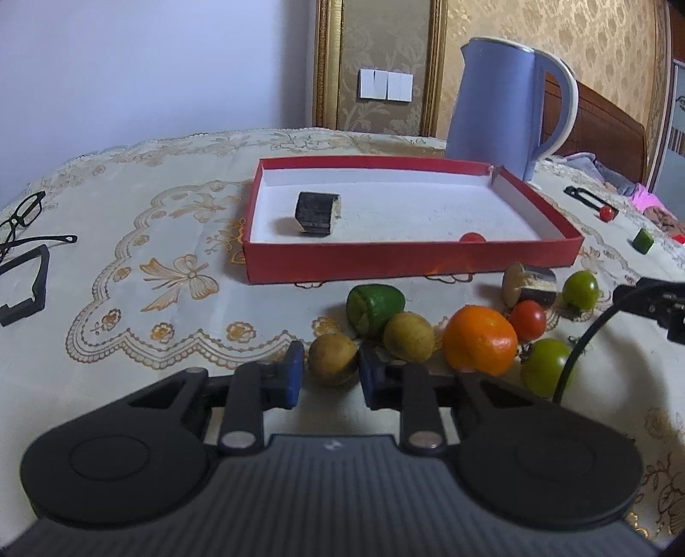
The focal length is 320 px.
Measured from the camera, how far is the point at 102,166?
45.4 centimetres

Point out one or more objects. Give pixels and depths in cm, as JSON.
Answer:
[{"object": "shallow rectangular red cardboard tray", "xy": [410, 256], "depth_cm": 22.4}, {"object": "red cherry tomato", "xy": [528, 320], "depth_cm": 18.0}, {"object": "smooth lavender plastic kettle", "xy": [492, 107], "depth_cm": 36.9}, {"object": "small red tomato", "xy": [472, 238], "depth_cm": 24.5}, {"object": "cream tablecloth", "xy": [171, 239], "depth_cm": 26.4}]

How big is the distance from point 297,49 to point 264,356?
925mm

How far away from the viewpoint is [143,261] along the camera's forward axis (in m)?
0.236

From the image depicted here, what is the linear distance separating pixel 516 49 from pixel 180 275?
0.494 meters

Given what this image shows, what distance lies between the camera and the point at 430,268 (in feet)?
0.765

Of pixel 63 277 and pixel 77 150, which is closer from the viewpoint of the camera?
pixel 63 277

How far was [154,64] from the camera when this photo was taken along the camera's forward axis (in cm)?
66.3

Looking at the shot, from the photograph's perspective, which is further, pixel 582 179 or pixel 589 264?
pixel 582 179

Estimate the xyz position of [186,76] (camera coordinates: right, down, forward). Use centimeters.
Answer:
(-42.2, -55.8, 71.9)

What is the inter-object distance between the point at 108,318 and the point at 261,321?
11.4 centimetres

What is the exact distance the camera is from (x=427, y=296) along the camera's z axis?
0.728 feet

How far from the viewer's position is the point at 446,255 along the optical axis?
0.746ft

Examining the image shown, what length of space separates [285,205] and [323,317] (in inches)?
6.34

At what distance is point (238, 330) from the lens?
0.187 m

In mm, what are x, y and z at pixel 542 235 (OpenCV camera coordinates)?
(237, -40, 304)

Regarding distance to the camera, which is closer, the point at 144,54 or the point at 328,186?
the point at 328,186

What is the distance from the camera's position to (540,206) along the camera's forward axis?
315 millimetres
